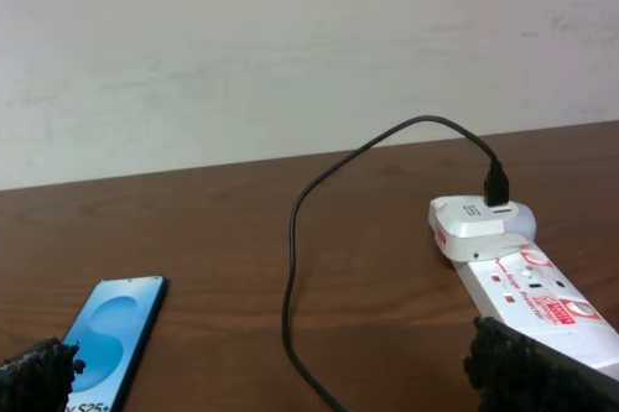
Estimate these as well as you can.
left or right of the jaws: the phone
Use a full sentence. To center on the phone, the arm must translate left.
Under 0.2 meters from my fingertips to the white adapter at pixel (x=524, y=295)? True or false? false
remaining fingertip advance to the phone? Use a full sentence. Looking down the gripper's axis, the fingertips are behind the phone by 0.21 meters.
